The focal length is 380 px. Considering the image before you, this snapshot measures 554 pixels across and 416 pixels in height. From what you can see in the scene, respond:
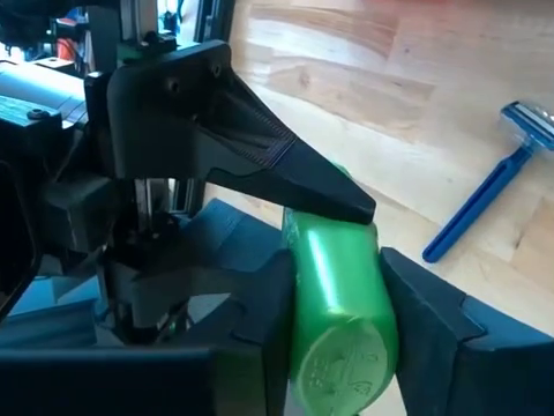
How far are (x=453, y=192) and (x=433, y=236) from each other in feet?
0.111

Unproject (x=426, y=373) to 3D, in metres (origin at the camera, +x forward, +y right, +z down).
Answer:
(0.070, 0.029, 0.032)

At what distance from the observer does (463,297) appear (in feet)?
0.233

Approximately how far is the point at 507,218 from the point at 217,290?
0.574ft

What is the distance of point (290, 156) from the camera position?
11.8cm

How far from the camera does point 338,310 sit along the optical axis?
3.13 inches

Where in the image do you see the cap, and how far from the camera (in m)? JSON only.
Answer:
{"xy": [304, 294], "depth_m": 0.089}

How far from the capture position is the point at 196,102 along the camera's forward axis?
12.6cm

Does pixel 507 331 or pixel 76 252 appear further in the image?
pixel 76 252

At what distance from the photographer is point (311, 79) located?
0.360 metres

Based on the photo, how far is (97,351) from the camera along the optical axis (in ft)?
0.119

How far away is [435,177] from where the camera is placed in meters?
0.250

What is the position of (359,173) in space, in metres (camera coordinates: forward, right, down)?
(0.309, 0.069, -0.028)

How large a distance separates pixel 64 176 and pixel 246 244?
65mm

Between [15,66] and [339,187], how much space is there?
0.388 feet

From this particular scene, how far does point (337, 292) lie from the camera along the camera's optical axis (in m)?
0.084

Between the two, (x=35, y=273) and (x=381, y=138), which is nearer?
(x=35, y=273)

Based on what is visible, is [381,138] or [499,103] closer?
[499,103]
